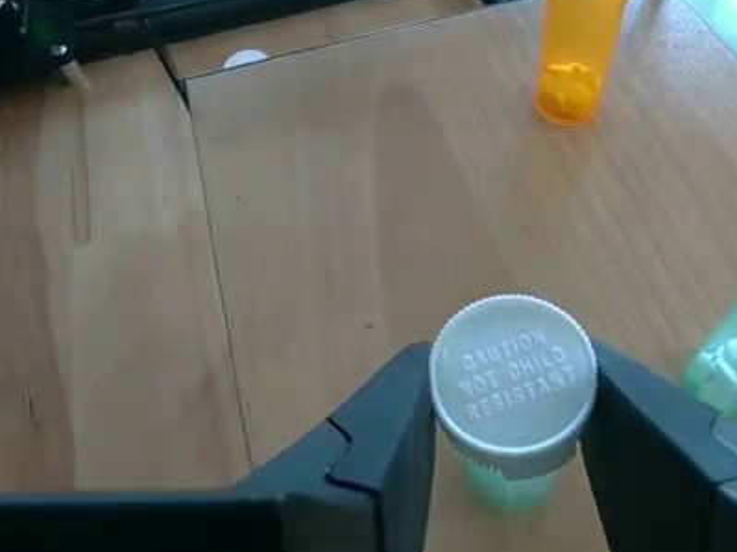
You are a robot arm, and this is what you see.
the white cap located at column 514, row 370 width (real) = 25 mm.
